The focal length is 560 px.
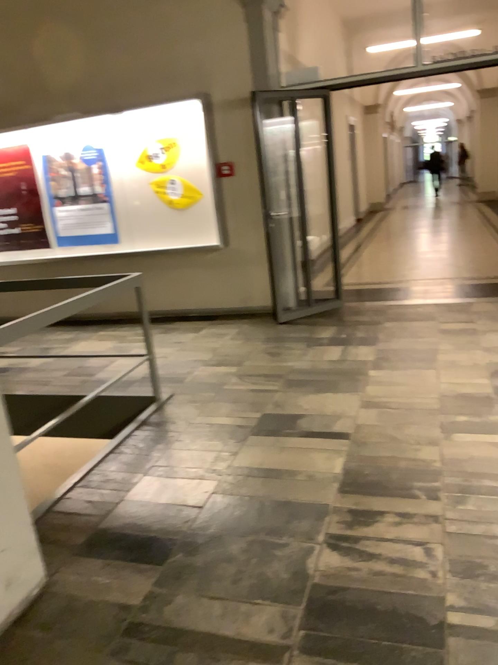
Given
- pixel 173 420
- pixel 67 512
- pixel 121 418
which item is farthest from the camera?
pixel 121 418

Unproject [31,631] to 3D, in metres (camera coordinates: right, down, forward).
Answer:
(-0.76, 1.04, 1.93)

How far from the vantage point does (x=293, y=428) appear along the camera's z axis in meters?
3.21

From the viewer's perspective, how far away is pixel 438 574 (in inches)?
77.5

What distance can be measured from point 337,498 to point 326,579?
19.9 inches

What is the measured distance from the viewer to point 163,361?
15.4 ft

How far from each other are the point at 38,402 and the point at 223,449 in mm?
1899

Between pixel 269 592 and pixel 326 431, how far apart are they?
4.14 ft

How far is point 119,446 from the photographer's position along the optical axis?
3.18 meters

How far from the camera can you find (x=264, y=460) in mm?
2895

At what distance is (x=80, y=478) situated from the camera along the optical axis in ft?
9.50

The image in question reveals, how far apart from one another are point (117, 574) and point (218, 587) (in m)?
0.42

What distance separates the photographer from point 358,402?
136 inches

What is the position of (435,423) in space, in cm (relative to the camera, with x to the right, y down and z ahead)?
(102, 51, 306)

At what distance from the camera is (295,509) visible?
2.44 meters

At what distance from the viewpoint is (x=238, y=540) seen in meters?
2.28

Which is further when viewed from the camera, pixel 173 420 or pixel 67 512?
pixel 173 420

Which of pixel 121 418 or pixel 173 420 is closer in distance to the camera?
pixel 173 420

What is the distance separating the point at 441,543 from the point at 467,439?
2.83ft

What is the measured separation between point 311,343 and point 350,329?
437 millimetres

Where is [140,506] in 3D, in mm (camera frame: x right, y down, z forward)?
(-511, 818, 2586)

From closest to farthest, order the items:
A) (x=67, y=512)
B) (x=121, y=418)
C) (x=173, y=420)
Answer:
(x=67, y=512) < (x=173, y=420) < (x=121, y=418)
